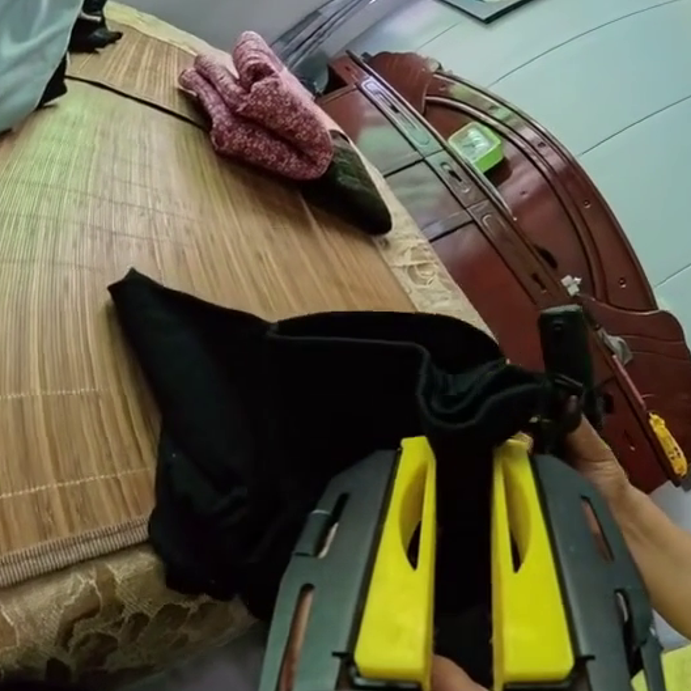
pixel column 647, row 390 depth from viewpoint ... 34in
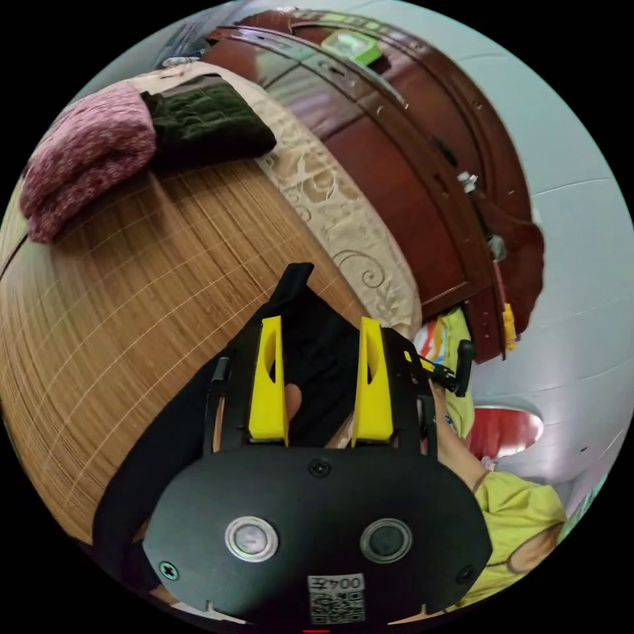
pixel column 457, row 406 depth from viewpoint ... 21in
